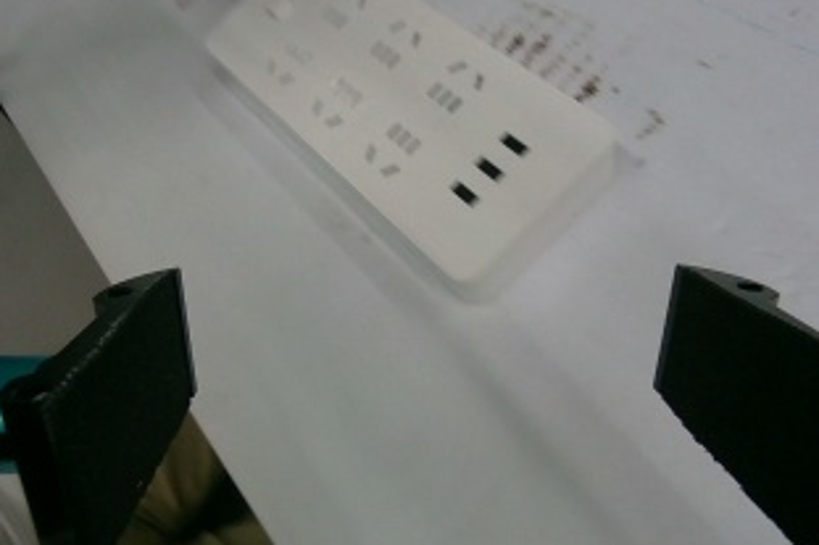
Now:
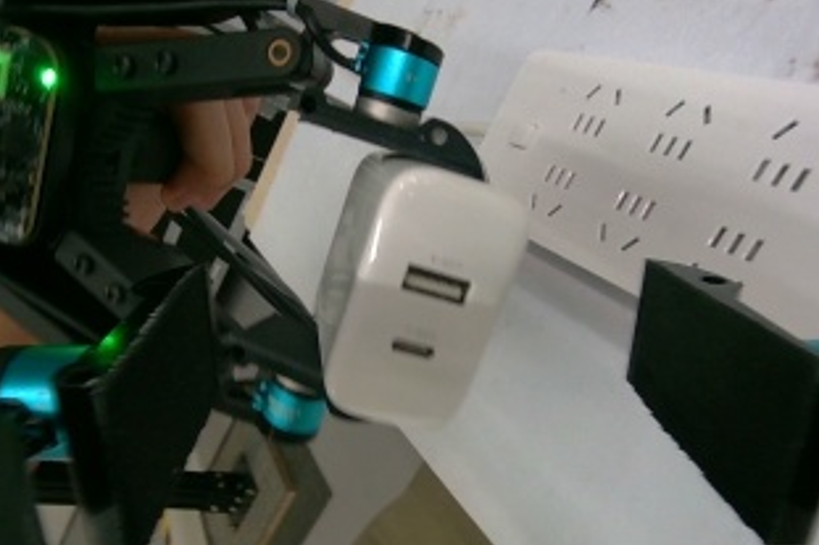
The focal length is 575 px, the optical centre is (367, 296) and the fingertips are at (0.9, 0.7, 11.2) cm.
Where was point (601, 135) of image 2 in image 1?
[342, 30]
